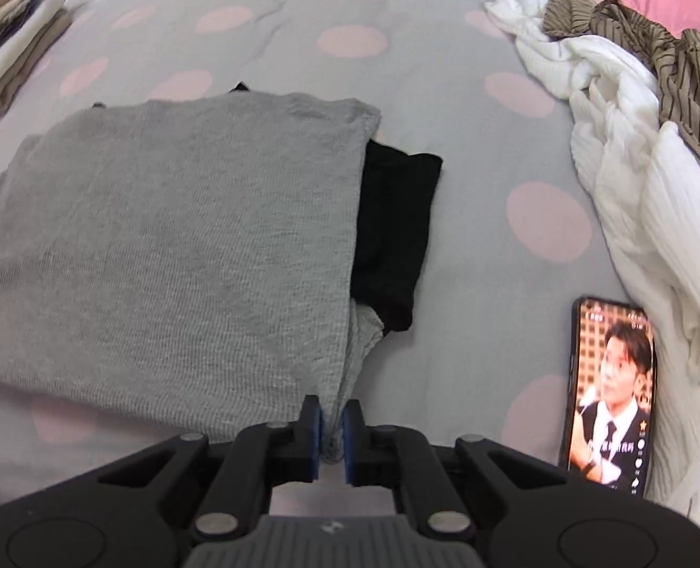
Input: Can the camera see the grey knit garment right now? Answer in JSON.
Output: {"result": true}
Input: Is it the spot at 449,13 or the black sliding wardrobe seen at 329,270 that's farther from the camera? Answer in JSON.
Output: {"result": null}
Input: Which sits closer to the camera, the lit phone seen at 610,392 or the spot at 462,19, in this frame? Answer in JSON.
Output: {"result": "lit phone seen at 610,392"}
